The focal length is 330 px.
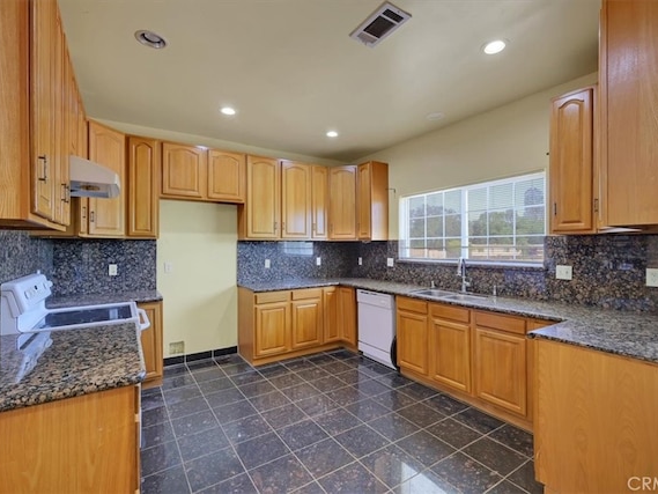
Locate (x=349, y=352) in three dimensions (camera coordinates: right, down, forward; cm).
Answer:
(26, 130, 401)

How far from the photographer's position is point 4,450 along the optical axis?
1052 millimetres

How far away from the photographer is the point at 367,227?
13.4 feet

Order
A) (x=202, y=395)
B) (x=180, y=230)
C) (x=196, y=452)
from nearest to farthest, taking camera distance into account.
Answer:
1. (x=196, y=452)
2. (x=202, y=395)
3. (x=180, y=230)

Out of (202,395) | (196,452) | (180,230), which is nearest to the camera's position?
(196,452)

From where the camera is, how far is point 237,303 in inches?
158

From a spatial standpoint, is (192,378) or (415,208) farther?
(415,208)

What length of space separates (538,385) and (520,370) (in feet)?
1.99

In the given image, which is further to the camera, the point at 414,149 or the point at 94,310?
the point at 414,149

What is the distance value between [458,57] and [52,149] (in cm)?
229

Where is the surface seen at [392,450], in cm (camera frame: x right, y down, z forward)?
(41, 131, 208)

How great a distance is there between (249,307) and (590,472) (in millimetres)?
3062

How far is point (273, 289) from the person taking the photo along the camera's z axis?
3.59m

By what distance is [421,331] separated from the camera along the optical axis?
3018 millimetres

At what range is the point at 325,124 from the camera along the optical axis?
3.38 metres

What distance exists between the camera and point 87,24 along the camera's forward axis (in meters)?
1.88

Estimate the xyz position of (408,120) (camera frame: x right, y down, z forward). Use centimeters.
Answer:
(81, -127, 326)

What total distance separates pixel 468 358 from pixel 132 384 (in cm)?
233

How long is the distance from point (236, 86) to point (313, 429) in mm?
2647

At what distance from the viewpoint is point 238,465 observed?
77.5 inches

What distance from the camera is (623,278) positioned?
2.16m

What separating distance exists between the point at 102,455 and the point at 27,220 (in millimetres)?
857
